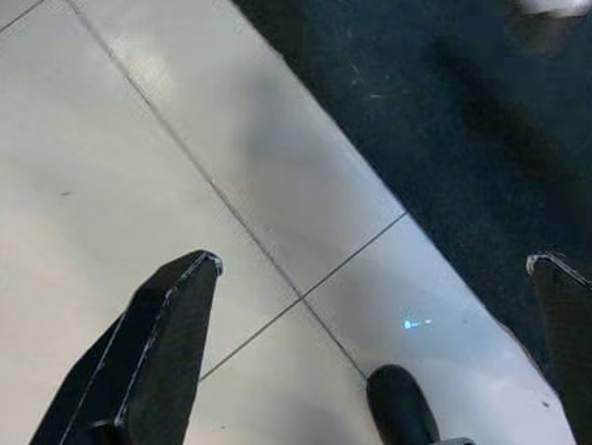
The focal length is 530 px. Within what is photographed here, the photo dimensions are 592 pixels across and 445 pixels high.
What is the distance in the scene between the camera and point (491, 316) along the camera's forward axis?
647 millimetres

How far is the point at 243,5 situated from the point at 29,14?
0.31 meters

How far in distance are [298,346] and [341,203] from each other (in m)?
0.19

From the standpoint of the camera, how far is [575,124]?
650 mm

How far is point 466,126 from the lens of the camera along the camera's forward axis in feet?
2.17

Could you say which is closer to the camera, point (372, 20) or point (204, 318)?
point (204, 318)

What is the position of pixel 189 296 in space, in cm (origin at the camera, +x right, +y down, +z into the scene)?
(-1.9, 1.3, 9.7)

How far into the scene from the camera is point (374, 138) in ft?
2.21

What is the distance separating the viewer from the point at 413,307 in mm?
657

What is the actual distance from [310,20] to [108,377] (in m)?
0.69

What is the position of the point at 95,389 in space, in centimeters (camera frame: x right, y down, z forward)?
(-2.7, 2.2, 7.4)

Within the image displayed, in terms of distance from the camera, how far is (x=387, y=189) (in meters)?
0.67

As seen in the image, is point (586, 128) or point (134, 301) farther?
point (586, 128)

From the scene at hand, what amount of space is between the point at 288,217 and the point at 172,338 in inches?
23.40

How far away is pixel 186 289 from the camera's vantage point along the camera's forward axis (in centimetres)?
9.5

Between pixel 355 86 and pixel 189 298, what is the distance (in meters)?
0.62

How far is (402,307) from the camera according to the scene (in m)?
0.66

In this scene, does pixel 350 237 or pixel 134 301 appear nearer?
pixel 134 301

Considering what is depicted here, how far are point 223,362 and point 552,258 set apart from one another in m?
0.60

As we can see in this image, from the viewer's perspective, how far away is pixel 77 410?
0.07 meters

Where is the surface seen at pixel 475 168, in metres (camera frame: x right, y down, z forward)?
(0.229, -0.069, 0.656)
